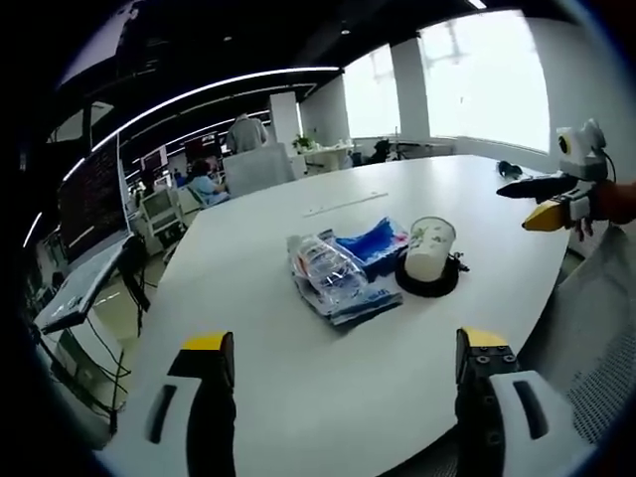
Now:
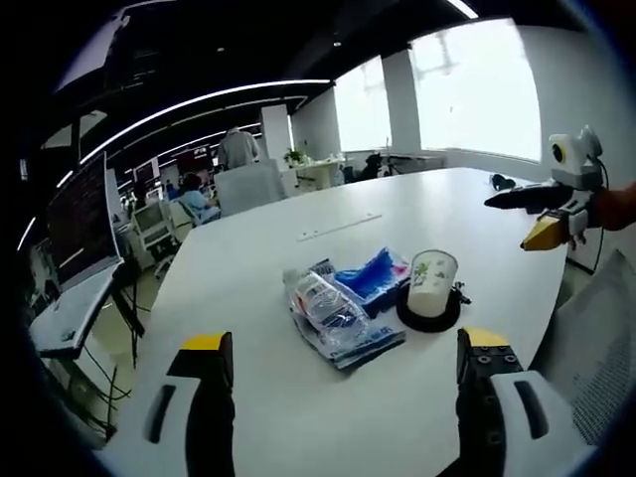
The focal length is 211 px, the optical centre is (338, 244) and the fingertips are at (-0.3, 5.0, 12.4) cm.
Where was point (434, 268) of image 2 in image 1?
[431, 233]
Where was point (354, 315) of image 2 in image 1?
[351, 273]
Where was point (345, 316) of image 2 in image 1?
[343, 274]
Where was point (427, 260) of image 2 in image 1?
[425, 226]
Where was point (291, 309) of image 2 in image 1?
[293, 273]
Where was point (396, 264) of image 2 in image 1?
[396, 234]
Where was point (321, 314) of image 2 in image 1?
[321, 274]
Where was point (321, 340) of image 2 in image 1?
[320, 300]
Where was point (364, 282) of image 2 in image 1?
[364, 247]
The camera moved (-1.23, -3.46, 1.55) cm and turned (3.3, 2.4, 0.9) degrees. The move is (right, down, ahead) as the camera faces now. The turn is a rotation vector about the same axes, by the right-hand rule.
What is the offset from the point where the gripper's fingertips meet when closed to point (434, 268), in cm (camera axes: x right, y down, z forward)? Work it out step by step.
In image 1: (431, 233)
Lens distortion: too large to triangulate
Depth ≈ 26.3 cm
Right of the camera ≈ 13.1 cm
Down from the camera ≈ 3.2 cm
From the fingertips = (right, down, depth) − fingertips = (13.1, 3.2, 26.3) − (-0.3, 5.0, 12.4) = (13.4, -1.8, 13.9) cm
Would closing now pinch that exact spot? no
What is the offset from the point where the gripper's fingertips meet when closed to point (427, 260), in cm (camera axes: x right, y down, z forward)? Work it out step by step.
In image 1: (425, 226)
Lens distortion: too large to triangulate
Depth ≈ 28.0 cm
Right of the camera ≈ 12.7 cm
Down from the camera ≈ 2.3 cm
From the fingertips = (right, down, depth) − fingertips = (12.7, 2.3, 28.0) − (-0.3, 5.0, 12.4) = (13.0, -2.7, 15.6) cm
Would closing now pinch that exact spot? no
